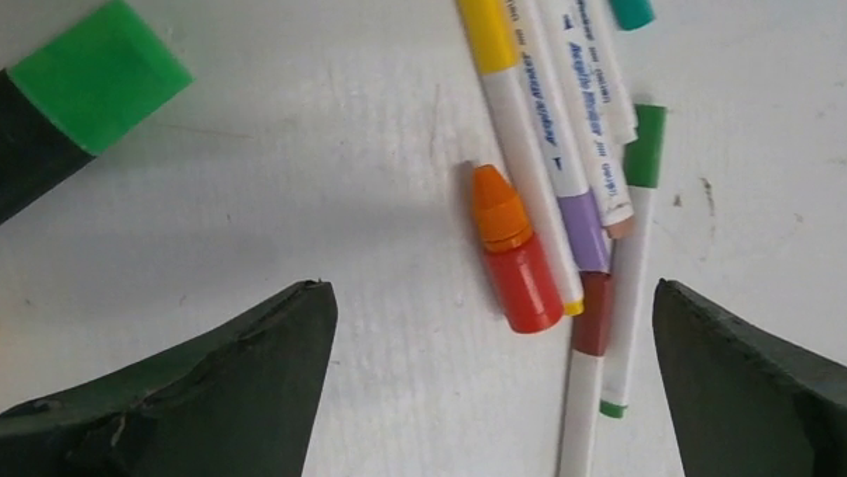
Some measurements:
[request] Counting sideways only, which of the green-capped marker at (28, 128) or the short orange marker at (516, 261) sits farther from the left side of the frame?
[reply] the short orange marker
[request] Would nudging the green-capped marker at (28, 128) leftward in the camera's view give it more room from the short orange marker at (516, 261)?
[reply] yes
